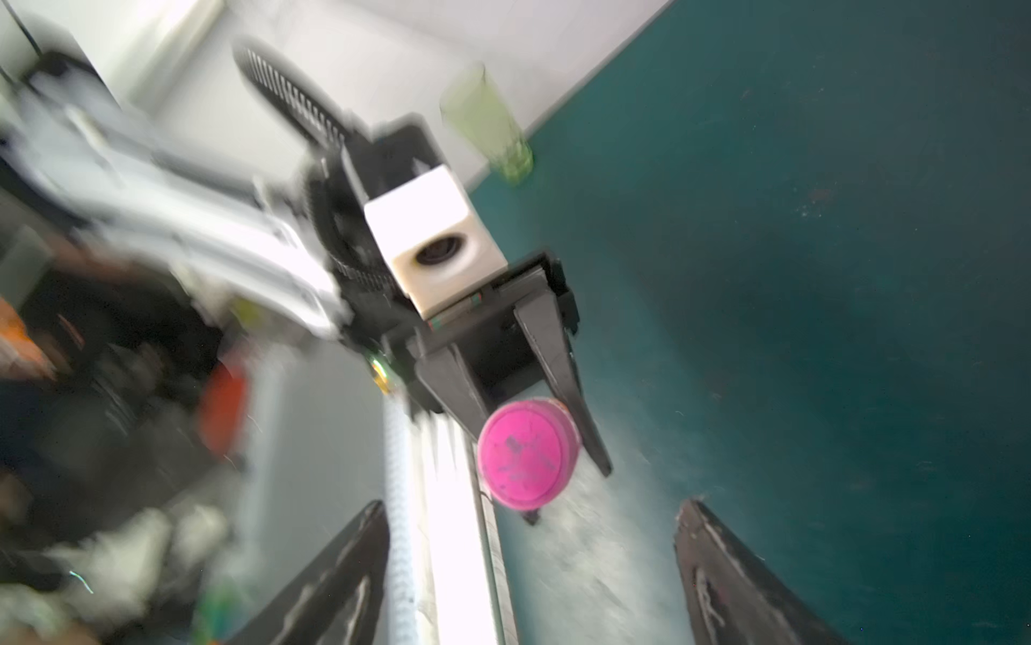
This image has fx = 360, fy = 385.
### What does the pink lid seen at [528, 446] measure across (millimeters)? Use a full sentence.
The pink lid seen at [528, 446] measures 35mm across.

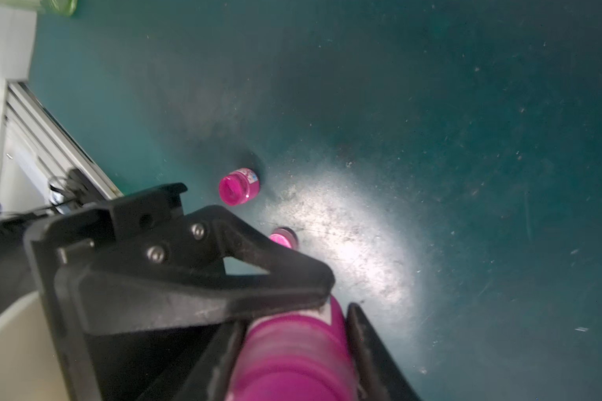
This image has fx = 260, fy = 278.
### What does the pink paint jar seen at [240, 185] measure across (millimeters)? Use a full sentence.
The pink paint jar seen at [240, 185] measures 45mm across.

